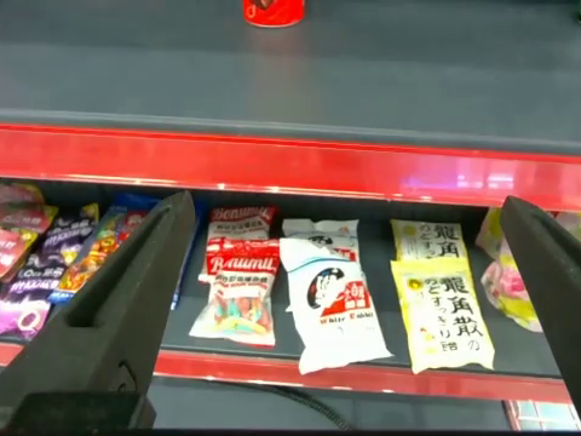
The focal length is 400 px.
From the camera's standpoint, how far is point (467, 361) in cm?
55.6

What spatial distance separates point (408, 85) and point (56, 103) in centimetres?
27.6

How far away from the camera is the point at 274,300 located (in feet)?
2.124

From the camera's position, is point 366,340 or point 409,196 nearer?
point 409,196

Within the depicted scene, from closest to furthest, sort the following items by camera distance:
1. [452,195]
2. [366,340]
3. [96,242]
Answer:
[452,195]
[366,340]
[96,242]

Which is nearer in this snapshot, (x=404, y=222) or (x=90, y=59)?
(x=90, y=59)

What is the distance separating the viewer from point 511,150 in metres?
0.270

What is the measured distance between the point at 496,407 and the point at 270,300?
0.623 meters

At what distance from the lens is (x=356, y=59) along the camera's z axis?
364 mm

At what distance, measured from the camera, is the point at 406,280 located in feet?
2.123

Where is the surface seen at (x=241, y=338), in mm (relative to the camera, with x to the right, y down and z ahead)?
(-72, 180, 599)

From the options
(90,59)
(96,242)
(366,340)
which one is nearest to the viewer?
(90,59)

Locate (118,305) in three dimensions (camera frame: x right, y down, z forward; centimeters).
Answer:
(-3.6, 1.9, 8.7)

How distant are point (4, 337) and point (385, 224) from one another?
65.1 centimetres

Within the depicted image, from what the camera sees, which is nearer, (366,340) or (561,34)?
(561,34)

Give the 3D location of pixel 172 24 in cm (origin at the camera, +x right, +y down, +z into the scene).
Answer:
(-12.1, -20.0, 42.7)

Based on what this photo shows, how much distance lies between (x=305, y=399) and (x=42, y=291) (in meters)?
0.562

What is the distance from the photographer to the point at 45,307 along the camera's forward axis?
2.139ft

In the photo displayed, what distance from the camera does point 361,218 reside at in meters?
0.758

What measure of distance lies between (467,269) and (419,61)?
1.398 ft

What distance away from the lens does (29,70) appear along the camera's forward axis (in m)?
0.358

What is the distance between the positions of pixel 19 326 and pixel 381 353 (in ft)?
1.801

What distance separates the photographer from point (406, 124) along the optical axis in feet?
0.942
